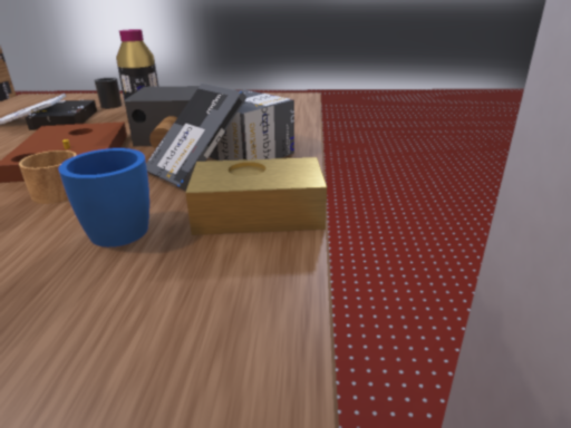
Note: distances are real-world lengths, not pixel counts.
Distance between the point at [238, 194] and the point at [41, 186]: 6.9 inches
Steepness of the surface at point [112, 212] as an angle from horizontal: 84°
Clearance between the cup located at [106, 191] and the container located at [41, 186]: 2.2 inches
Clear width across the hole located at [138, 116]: 0.6 inches
